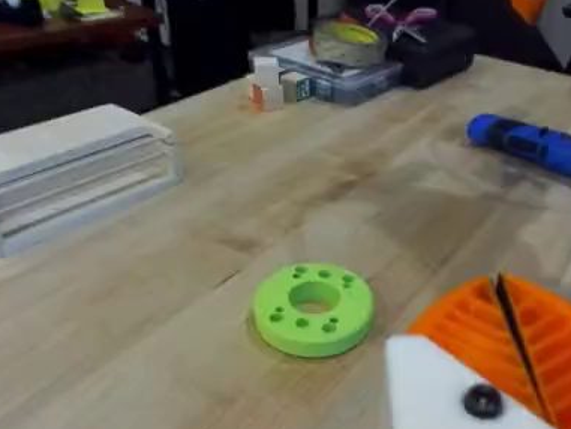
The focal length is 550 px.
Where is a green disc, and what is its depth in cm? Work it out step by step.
Location: (313, 306)
Endpoints: (254, 310), (373, 310)
Apparent size = 373 − 254 = 119 px
Real size ≈ 8.5 cm
Distance = focal length × real size ÷ apparent size = 550 × 8.5 ÷ 119 = 39.3 cm
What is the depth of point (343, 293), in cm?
40.7
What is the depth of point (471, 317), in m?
0.148
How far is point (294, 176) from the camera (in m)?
0.583
